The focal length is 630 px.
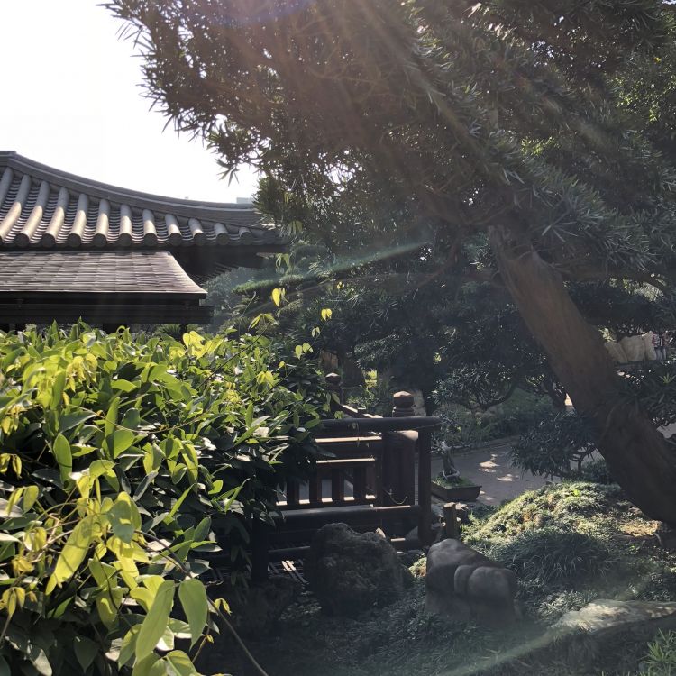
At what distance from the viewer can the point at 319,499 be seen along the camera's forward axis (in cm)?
532

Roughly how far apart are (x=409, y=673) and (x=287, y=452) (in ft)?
5.53

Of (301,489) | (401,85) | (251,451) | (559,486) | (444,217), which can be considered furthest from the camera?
(301,489)

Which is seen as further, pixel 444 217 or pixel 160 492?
pixel 444 217

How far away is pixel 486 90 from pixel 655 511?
149 inches

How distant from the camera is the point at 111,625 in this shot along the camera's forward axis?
927 mm

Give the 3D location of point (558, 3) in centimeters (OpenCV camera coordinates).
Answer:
(166, -253, 479)

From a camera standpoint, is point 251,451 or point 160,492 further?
point 251,451

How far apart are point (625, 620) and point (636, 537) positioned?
1.96 meters

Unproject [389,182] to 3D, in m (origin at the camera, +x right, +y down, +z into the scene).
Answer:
(0.40, -1.20, 4.89)

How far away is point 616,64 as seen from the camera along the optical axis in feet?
17.9

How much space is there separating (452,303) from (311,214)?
3.49m

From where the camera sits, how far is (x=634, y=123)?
556cm

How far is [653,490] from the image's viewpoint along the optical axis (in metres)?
5.26

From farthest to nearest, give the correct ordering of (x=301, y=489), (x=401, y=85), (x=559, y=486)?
(x=301, y=489) > (x=559, y=486) > (x=401, y=85)

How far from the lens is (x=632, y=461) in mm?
5277

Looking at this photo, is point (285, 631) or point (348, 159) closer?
point (285, 631)

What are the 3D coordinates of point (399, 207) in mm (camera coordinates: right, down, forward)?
(529, -1116, 5441)

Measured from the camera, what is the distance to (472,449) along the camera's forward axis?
13414mm

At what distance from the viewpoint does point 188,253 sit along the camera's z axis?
240 inches

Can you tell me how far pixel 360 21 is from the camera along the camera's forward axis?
4.04 meters

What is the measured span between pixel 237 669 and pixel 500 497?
6751mm

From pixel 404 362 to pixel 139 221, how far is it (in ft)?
19.4
